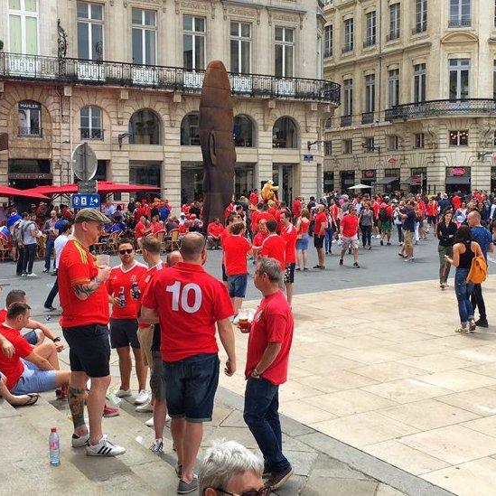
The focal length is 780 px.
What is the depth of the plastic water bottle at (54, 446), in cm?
632.8
